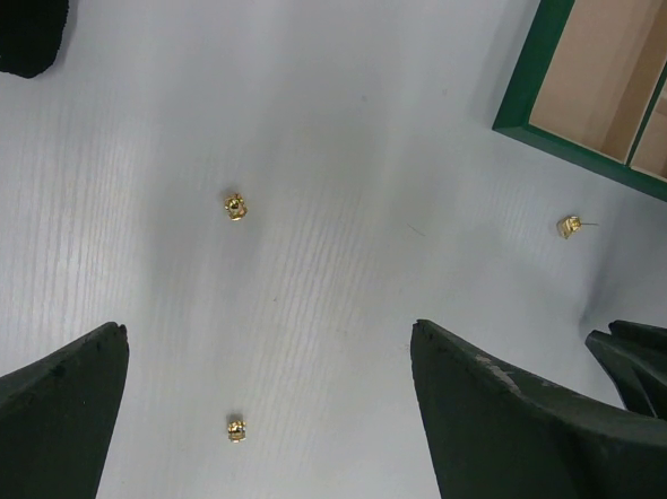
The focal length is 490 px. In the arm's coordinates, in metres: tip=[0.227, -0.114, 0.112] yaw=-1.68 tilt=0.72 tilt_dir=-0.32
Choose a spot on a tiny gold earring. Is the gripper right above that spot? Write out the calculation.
Tiny gold earring: at (570, 225)
Spot straight below the gripper: (233, 272)
Offset right in the image ≈ 0.191 m
Offset up in the image ≈ 0.020 m
Image right, in the arm's axes = (cos(yaw), sin(yaw)) = (cos(-1.68), sin(-1.68)) = (-0.109, -0.994)
Image up, in the arm's axes = (-sin(yaw), cos(yaw)) = (0.994, -0.109)
Move = offset right * image right + offset up * image up = 0.191 * (-0.109, -0.994) + 0.020 * (0.994, -0.109) = (-0.001, -0.192) m
Goal = tip + move = (0.227, -0.114) + (-0.001, -0.192) = (0.226, -0.306) m
Length of the move = sqrt((-0.001)^2 + (-0.192)^2) = 0.192 m
Lined up (within 0.02 m)? 0.192 >= 0.02, so no
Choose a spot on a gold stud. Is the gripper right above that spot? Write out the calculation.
Gold stud: at (236, 209)
Spot straight below the gripper: (233, 272)
Offset right in the image ≈ 0.001 m
Offset up in the image ≈ 0.032 m
Image right, in the arm's axes = (cos(yaw), sin(yaw)) = (cos(-1.68), sin(-1.68)) = (-0.109, -0.994)
Image up, in the arm's axes = (-sin(yaw), cos(yaw)) = (0.994, -0.109)
Move = offset right * image right + offset up * image up = 0.001 * (-0.109, -0.994) + 0.032 * (0.994, -0.109) = (0.032, -0.004) m
Goal = tip + move = (0.227, -0.114) + (0.032, -0.004) = (0.259, -0.118) m
Length of the move = sqrt(0.032^2 + (-0.004)^2) = 0.032 m
Lined up (within 0.02 m)? 0.032 >= 0.02, so no
